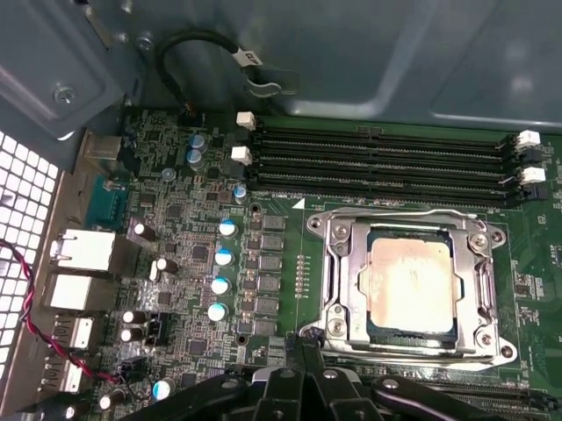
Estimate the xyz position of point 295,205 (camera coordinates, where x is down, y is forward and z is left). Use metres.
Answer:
(-0.005, 0.188, -0.008)

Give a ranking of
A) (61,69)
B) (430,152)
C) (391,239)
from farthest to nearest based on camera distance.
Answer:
(430,152)
(391,239)
(61,69)

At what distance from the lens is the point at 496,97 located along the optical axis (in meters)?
0.175

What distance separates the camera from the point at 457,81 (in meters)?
0.165

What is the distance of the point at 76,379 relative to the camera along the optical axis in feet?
0.496

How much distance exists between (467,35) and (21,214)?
0.629 feet

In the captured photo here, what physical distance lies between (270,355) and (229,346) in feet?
0.067

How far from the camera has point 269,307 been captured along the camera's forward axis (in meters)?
0.166

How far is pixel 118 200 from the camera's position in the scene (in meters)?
0.185

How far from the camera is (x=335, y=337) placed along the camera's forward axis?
0.536 ft

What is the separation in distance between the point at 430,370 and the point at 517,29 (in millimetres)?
150

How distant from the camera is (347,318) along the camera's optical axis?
167mm

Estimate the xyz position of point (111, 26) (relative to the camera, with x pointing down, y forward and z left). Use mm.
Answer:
(-73, 134, 66)

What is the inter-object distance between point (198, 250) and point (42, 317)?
7.3 centimetres

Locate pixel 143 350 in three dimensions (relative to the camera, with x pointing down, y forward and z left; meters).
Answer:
(0.066, 0.168, 0.066)

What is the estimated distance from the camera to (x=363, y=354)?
164 millimetres

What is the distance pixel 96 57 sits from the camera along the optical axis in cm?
13.0

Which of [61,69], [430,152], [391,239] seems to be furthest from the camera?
[430,152]

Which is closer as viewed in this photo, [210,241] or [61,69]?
[61,69]

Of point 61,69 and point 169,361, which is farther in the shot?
point 169,361

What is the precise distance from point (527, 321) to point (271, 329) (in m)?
0.126

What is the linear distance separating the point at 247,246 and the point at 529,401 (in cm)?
14.9

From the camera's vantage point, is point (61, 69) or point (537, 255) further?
point (537, 255)
